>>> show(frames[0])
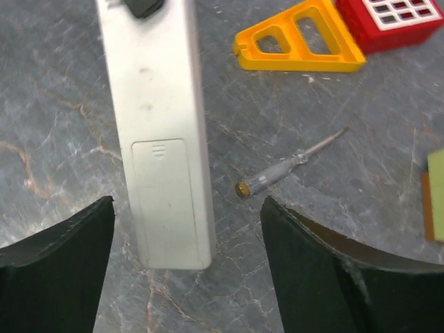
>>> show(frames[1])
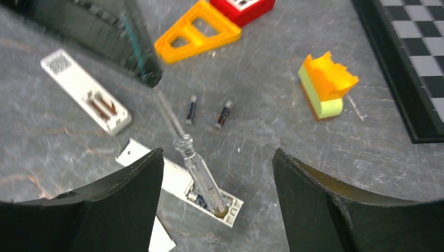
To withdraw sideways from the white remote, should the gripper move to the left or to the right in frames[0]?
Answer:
right
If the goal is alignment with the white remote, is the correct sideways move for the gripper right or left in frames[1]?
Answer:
left
